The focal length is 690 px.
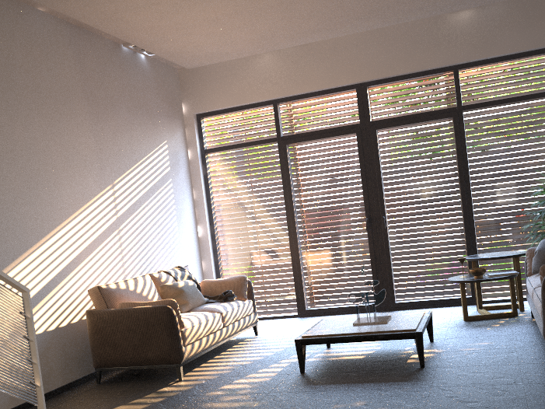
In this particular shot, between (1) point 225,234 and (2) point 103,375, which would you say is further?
(1) point 225,234

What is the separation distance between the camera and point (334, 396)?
4.86 metres

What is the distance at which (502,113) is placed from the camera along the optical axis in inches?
336

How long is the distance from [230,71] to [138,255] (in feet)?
9.79

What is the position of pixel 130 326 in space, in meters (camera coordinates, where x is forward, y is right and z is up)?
(6.03, -1.27, -1.09)

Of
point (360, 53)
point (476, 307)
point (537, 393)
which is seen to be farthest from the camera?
point (360, 53)

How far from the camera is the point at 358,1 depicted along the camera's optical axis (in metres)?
7.30

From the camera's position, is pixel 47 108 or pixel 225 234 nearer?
pixel 47 108

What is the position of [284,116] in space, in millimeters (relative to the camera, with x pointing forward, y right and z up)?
(9293, 159, 1161)

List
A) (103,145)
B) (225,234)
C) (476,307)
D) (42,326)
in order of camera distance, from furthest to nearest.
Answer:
(225,234), (476,307), (103,145), (42,326)

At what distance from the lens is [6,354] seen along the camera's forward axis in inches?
158

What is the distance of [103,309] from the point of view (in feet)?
20.4

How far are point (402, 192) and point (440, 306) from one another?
1.51 m

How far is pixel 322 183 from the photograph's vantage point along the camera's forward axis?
9.15 metres

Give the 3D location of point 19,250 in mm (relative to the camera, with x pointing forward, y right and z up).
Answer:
(5722, -2150, -388)

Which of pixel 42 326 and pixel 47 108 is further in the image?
pixel 47 108

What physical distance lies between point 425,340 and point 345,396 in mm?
1981

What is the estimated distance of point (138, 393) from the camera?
5.62m

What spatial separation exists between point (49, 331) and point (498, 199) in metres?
5.50

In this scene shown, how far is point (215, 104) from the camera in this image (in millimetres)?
9390

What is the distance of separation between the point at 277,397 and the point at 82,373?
229 centimetres

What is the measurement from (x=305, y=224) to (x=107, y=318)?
148 inches

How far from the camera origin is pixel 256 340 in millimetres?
7651
